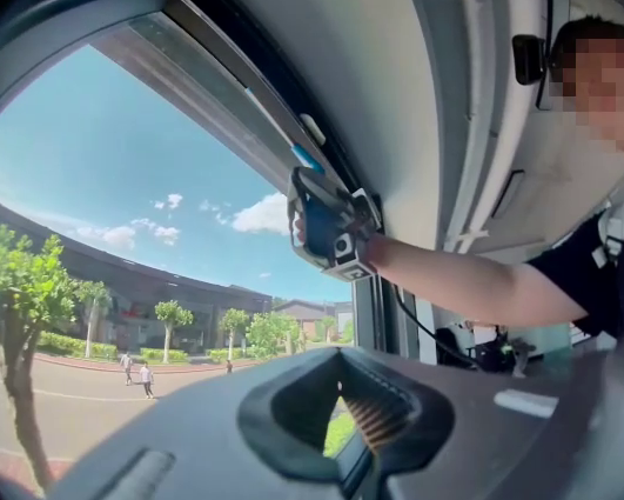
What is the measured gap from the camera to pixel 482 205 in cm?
93.7

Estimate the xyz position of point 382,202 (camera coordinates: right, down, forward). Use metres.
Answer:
(0.307, -0.211, 0.735)

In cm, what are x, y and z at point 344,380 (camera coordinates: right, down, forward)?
(1.8, 7.8, 9.0)

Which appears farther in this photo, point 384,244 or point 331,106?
point 331,106

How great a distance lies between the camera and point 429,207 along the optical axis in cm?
72.6

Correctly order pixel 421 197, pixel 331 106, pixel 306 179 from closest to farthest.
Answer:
pixel 306 179 < pixel 331 106 < pixel 421 197

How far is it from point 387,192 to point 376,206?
0.249 ft

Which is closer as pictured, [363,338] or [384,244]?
[384,244]

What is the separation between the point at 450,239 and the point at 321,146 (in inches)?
64.50

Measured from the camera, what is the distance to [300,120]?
0.292m

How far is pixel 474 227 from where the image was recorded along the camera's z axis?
3.839ft

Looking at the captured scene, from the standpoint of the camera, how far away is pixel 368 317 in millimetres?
496

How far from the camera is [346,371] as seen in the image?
89 millimetres

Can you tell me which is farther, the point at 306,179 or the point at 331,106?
the point at 331,106

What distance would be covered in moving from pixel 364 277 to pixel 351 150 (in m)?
0.430

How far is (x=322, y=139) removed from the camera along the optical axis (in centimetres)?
32.7

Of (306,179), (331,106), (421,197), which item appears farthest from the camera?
(421,197)

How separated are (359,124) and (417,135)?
7.14 inches

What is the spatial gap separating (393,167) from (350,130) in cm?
21.0

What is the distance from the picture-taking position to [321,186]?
0.733ft

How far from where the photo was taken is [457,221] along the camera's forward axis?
1.116 meters

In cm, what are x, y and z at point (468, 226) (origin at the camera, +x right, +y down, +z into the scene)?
(138.6, -23.4, 124.3)

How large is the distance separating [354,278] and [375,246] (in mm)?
62
